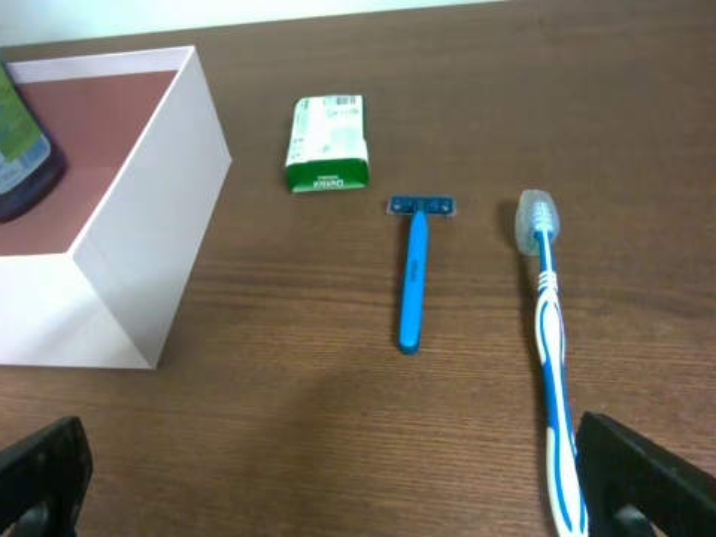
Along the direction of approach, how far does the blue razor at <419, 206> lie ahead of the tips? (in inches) 9.0 inches
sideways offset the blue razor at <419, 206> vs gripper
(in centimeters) Right: 6.2 centimeters
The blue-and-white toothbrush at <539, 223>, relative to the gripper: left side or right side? Right
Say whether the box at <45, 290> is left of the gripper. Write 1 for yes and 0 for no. 1
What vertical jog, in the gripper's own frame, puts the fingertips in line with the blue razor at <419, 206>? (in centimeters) Down: 2.3 centimeters
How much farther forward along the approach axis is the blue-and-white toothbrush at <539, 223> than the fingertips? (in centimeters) 18.4 centimeters
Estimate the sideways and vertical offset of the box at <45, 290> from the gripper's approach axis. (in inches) Left: 4.8 inches / down: 1.0 inches
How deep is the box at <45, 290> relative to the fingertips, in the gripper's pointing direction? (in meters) 0.116 meters
